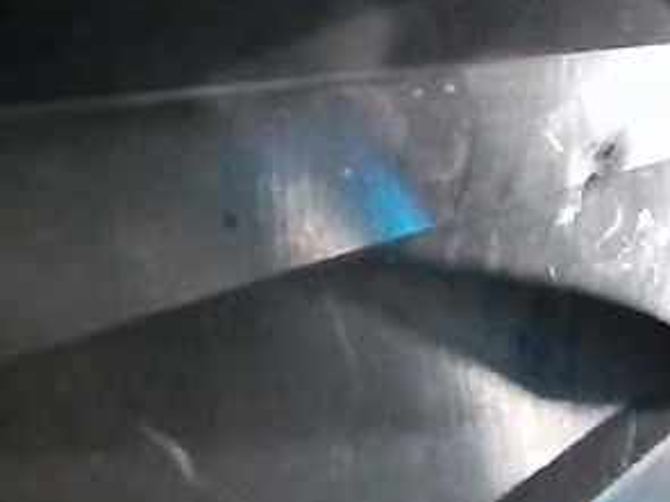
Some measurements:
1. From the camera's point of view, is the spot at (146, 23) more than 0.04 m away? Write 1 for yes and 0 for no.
1
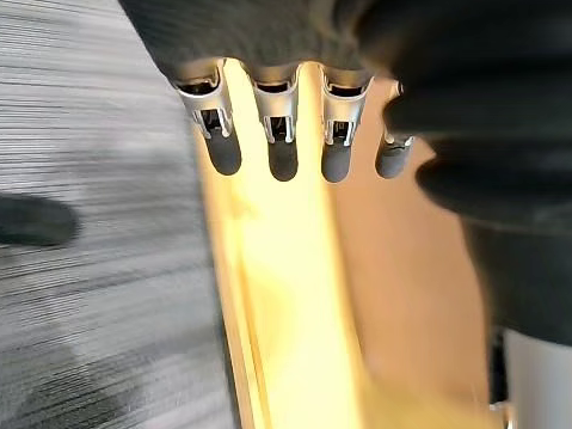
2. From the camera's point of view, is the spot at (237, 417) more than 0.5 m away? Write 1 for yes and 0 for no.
1
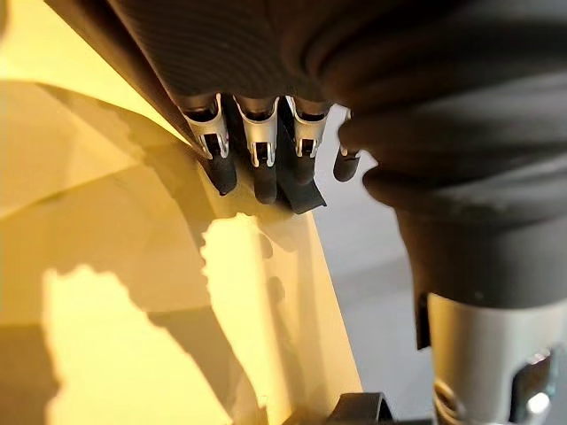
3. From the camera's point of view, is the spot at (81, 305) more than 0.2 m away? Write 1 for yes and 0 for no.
0
